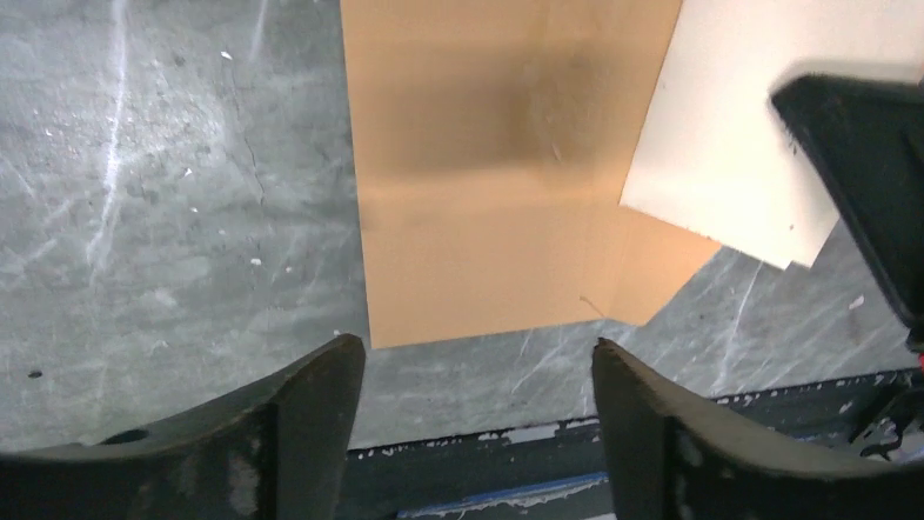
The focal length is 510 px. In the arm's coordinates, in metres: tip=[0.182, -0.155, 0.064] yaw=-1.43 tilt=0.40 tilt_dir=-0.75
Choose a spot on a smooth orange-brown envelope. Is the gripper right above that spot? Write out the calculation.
Smooth orange-brown envelope: pixel (503, 87)
Spot straight below the gripper: (435, 244)
Offset right in the picture ≈ 0.025 m
Offset up in the picture ≈ 0.056 m
Picture right, in the arm's axes = (cos(yaw), sin(yaw)) = (cos(-1.43), sin(-1.43)) = (0.140, -0.990)
Picture up, in the arm's axes = (-sin(yaw), cos(yaw)) = (0.990, 0.140)
Move = offset right * picture right + offset up * picture up = 0.025 * (0.140, -0.990) + 0.056 * (0.990, 0.140) = (0.059, -0.017) m
Goal = tip + move = (0.182, -0.155) + (0.059, -0.017) = (0.241, -0.172) m
Length of the move = sqrt(0.059^2 + (-0.017)^2) = 0.061 m
Lined up (within 0.02 m)? 0.061 >= 0.02, so no
